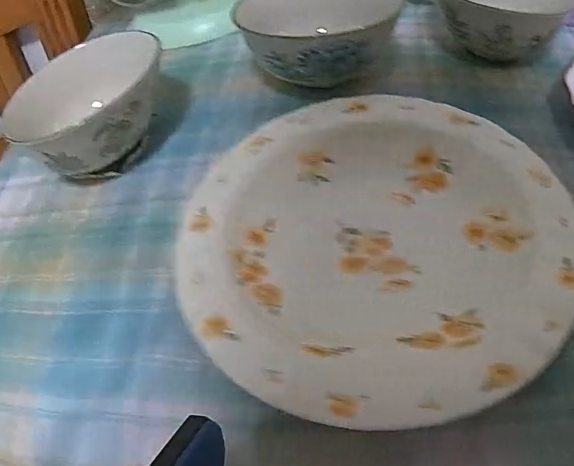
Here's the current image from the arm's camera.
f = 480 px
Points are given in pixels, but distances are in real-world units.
Estimate the distance that separates the spot at pixel (201, 362) and the spot at pixel (51, 246). around 15.0 centimetres
Estimate the distance that separates the spot at pixel (442, 308) and the spot at pixel (352, 65). around 18.0 centimetres
Estimate the distance that separates the spot at pixel (365, 217) and the spot at pixel (288, 197). around 4.5 centimetres
Compute the depth difference, the spot at pixel (288, 197) minus the spot at pixel (201, 362). around 4.1 centimetres
Given 50 centimetres, is the spot at pixel (51, 246) nearer the camera than that? yes
Does the spot at pixel (365, 217) fall at a range of less than 20 centimetres from the camera? no
